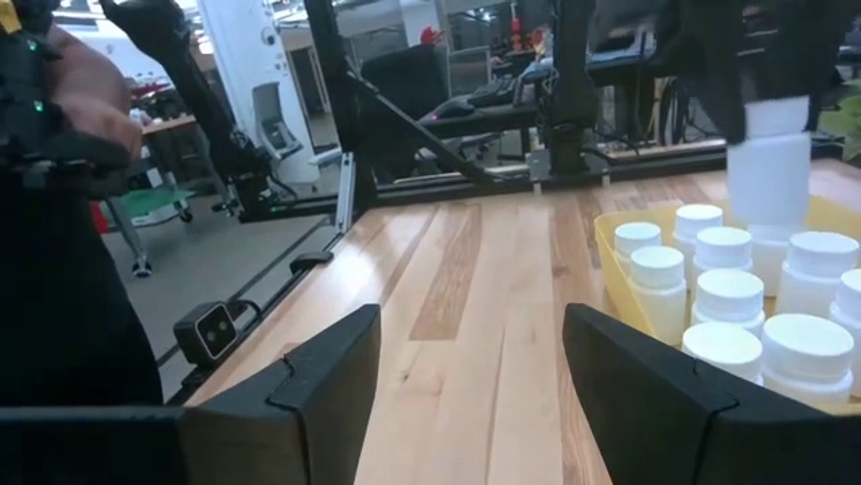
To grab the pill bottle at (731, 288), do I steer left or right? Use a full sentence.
In this image, the pill bottle at (731, 288) sits on the gripper's right.
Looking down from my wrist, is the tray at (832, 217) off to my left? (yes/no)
No.
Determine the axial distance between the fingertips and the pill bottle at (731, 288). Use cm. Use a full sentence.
Looking down the gripper's axis, the fingertips are behind the pill bottle at (731, 288) by 14.4 cm.
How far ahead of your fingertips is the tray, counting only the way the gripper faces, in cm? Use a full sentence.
The gripper's remaining advance to be level with the tray is 24.6 cm.
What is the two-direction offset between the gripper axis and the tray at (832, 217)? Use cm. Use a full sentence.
It's 31.7 cm to the right and 4.8 cm down in the gripper's frame.
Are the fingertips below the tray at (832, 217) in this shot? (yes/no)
Yes.
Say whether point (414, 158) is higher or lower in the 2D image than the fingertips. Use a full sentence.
In the 2D image, point (414, 158) appears higher than the fingertips.
